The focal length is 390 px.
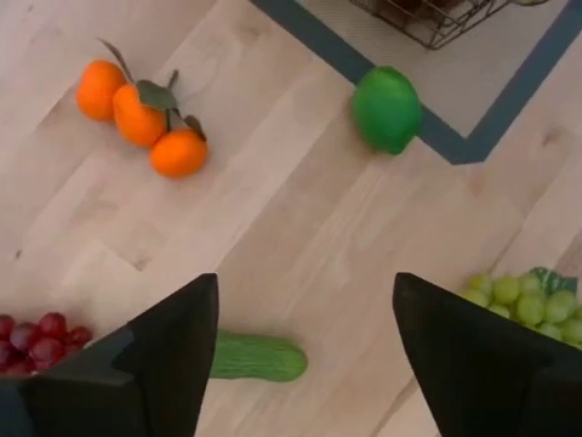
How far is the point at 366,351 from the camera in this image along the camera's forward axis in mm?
333

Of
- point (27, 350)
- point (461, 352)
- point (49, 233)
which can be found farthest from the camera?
point (49, 233)

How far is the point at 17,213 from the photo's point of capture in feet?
0.992

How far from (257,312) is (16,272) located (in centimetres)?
19.7

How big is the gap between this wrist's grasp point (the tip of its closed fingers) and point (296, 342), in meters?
0.232

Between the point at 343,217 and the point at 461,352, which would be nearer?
the point at 461,352

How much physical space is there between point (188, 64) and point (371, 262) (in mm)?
227

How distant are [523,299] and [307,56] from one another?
0.854 feet

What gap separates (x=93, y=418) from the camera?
45 mm

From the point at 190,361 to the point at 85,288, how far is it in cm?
27.2

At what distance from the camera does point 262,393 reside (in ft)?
1.051

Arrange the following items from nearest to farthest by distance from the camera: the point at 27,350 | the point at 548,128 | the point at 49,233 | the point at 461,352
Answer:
the point at 461,352
the point at 27,350
the point at 49,233
the point at 548,128

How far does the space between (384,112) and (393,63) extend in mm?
73

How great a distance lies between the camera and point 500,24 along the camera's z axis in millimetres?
362

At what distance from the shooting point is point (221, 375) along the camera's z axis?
0.943 ft

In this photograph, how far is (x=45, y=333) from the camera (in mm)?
271

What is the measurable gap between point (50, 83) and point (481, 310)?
354mm

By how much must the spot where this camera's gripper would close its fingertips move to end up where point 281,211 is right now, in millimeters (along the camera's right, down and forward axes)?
(-12, -26, 220)

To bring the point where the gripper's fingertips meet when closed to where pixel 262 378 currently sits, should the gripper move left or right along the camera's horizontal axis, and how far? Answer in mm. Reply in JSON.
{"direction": "left", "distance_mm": 26}

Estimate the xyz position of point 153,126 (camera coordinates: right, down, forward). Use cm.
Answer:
(-9.8, -6.5, 27.5)

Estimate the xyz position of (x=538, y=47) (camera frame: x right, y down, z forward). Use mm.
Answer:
(223, -154, 365)

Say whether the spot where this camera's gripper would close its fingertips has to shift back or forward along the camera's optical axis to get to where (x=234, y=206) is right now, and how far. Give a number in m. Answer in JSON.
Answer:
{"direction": "forward", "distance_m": 0.215}

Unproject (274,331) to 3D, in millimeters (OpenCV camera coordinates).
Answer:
(-14, 94, 324)

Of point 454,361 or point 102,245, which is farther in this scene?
point 102,245

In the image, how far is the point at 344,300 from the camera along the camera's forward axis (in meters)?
0.333

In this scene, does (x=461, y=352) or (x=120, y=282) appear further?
(x=120, y=282)

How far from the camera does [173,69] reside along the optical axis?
0.324 m
